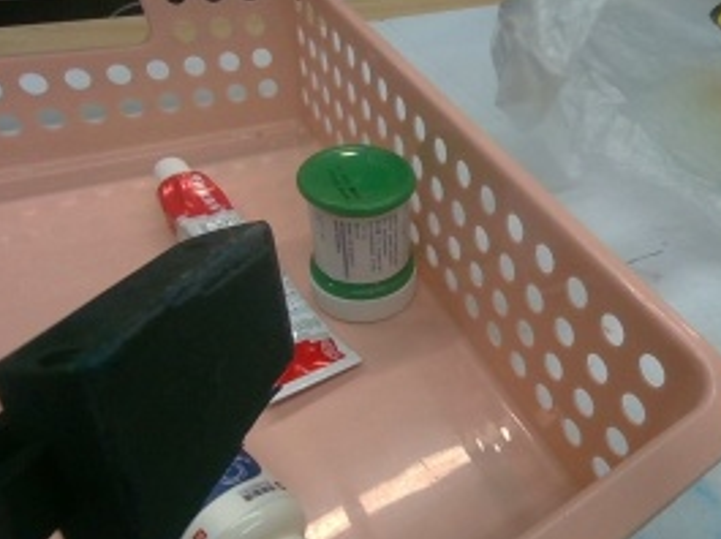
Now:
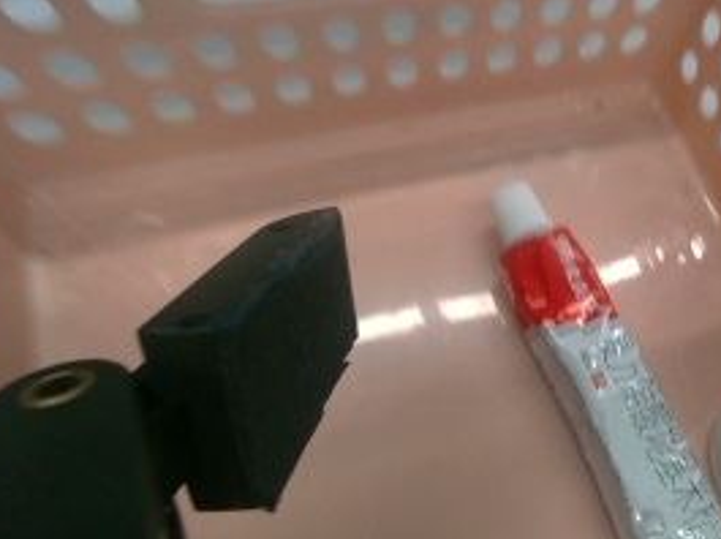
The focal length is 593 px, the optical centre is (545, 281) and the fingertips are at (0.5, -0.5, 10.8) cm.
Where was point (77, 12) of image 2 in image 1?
out of view
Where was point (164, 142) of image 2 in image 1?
out of view
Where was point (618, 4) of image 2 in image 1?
[242, 62]
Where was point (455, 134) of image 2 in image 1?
[147, 157]
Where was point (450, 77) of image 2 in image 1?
[131, 117]
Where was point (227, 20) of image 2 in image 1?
out of view
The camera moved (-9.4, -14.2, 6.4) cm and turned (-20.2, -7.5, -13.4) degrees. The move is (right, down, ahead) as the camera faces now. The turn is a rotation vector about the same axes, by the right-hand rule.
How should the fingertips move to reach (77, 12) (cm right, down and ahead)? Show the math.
Match in image 1: out of view, so can't triangulate
Depth ≈ 12.6 cm
Right of the camera ≈ -10.1 cm
Down from the camera ≈ -5.8 cm
Offset = (right, down, depth) - fingertips = (-10.1, -5.8, 12.6) - (0.5, -0.5, 10.8) = (-10.6, -5.3, 1.8) cm
Between the fingers? no
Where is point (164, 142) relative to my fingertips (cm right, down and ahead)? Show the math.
Match in image 1: out of view, so can't triangulate
Depth ≈ 15.8 cm
Right of the camera = (x - centre x) · depth / focal length = (164 - 545) · 15.8 / 593 = -10.2 cm
Down from the camera = (y - centre y) · depth / focal length = (142 - 281) · 15.8 / 593 = -3.7 cm
Offset = (right, down, depth) - fingertips = (-10.2, -3.7, 15.8) - (0.5, -0.5, 10.8) = (-10.7, -3.2, 5.0) cm
Between the fingers? no
